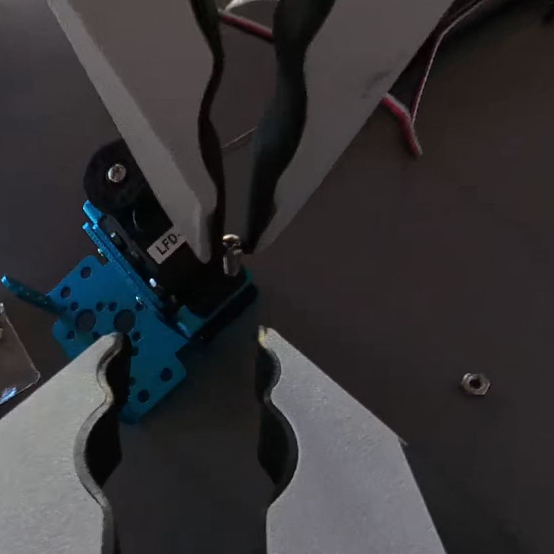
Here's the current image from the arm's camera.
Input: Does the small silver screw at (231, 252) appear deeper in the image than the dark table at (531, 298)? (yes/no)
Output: No
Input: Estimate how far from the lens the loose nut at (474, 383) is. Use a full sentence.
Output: From the lens, the loose nut at (474, 383) is about 16.8 centimeters away.
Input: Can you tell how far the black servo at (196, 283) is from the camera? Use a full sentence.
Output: The z-distance from the camera to the black servo at (196, 283) is 14.8 centimeters.
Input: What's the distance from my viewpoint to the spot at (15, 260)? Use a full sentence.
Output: Along the camera's viewing axis, the spot at (15, 260) is 20.4 centimeters out.
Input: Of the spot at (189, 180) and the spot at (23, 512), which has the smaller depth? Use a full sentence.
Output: In this photo, of the spot at (189, 180) and the spot at (23, 512), the one closer to the camera is the spot at (23, 512).
